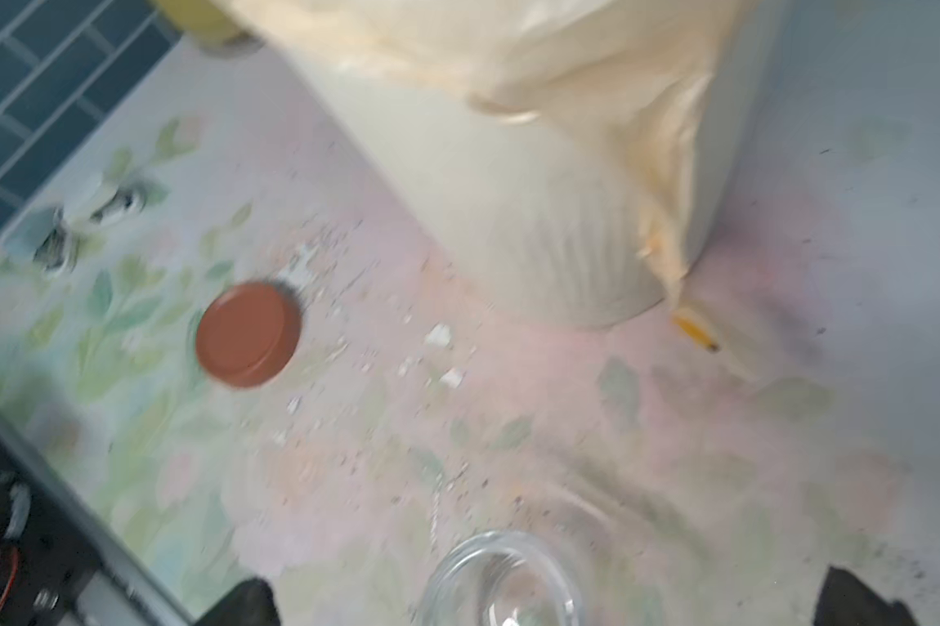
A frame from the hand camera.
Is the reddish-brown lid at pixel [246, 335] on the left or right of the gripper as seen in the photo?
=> left
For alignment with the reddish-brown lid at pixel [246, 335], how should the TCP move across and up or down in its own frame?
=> 23.2 cm left; 14.6 cm down
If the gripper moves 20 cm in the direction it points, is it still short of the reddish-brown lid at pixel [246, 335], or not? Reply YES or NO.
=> YES
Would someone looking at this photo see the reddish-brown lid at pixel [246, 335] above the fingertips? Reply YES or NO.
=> YES
